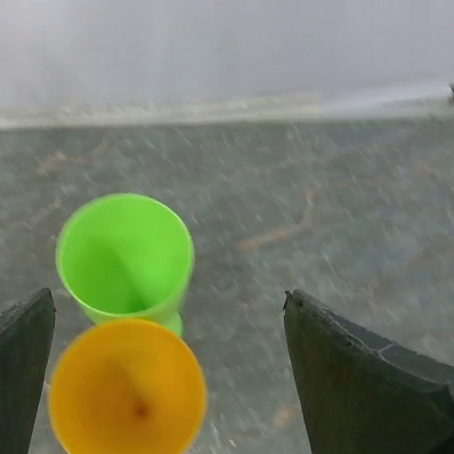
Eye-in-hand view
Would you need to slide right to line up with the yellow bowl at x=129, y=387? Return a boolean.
False
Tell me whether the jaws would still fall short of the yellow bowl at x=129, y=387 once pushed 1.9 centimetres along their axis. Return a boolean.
True
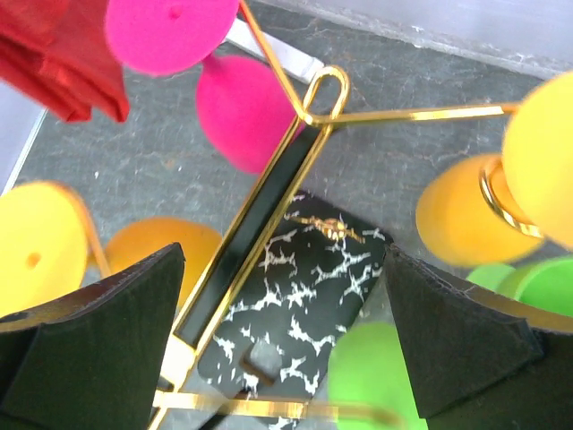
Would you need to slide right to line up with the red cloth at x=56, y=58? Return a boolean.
False
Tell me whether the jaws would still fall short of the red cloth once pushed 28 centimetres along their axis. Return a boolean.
False
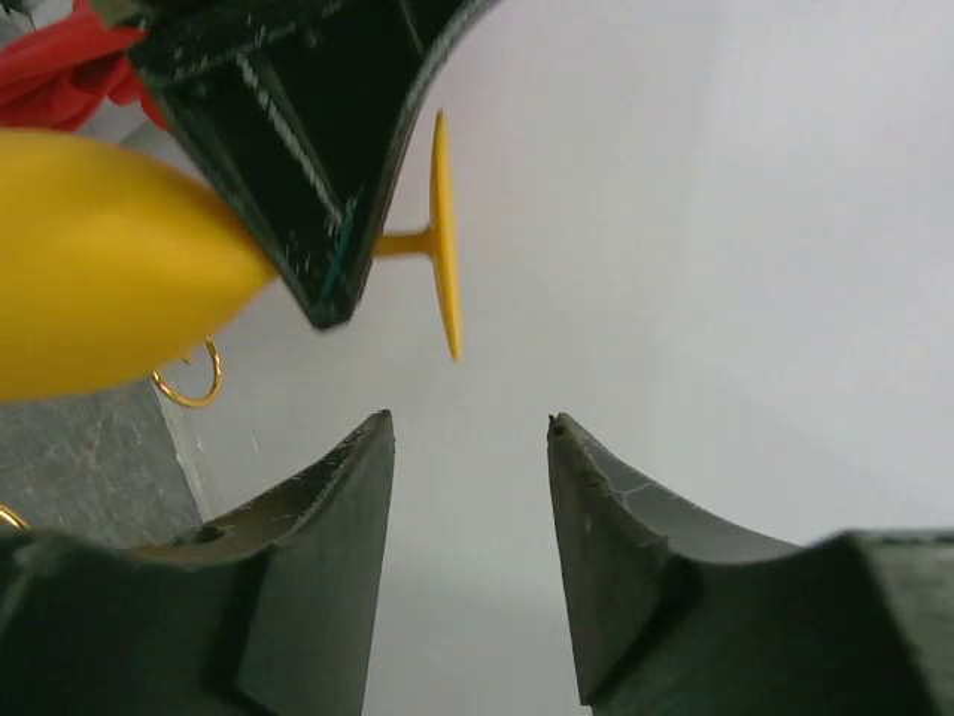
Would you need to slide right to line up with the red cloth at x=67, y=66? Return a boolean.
False
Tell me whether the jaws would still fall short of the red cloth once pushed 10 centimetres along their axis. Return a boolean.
True
